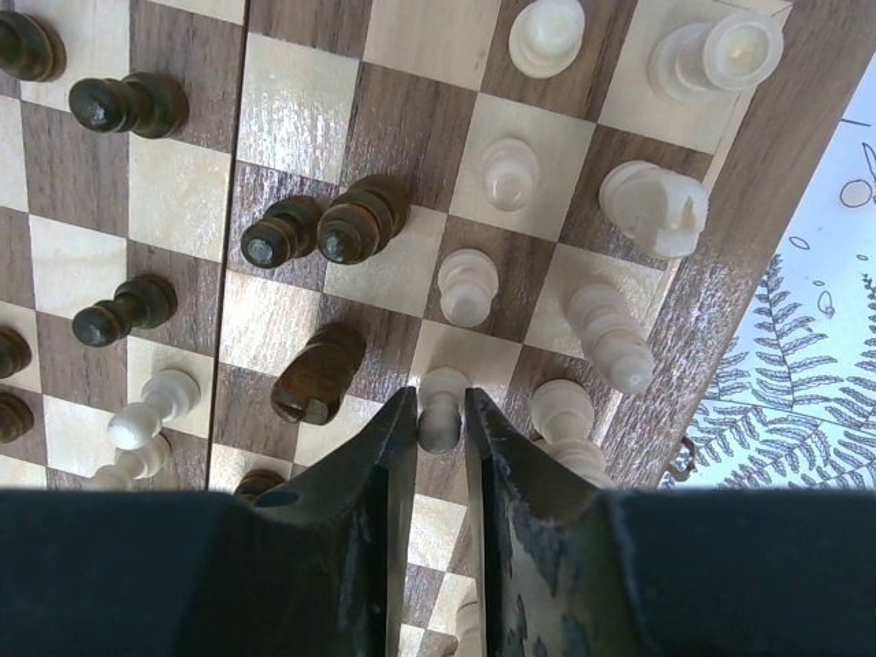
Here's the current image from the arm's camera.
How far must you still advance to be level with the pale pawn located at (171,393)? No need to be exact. 0.01 meters along the approach axis.
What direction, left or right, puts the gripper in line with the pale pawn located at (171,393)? Pretty sure it's left.
